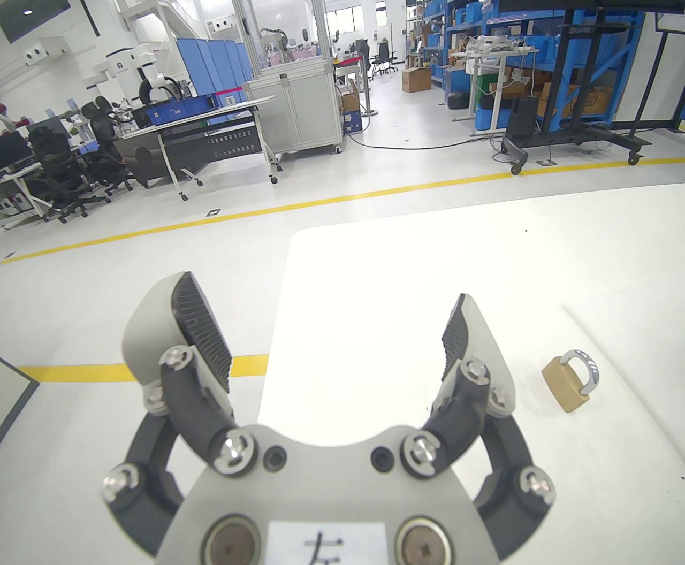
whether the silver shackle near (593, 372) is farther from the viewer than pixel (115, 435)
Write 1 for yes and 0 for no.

0

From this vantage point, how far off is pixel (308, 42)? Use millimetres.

Estimated at 2596 mm.

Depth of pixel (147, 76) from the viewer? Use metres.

Roughly 2.874 m from the viewpoint.

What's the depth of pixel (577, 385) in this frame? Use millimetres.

I'd say 220 mm.

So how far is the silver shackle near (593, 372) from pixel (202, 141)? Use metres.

That's roughly 3.178 m.

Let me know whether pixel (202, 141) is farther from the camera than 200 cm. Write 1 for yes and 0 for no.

1

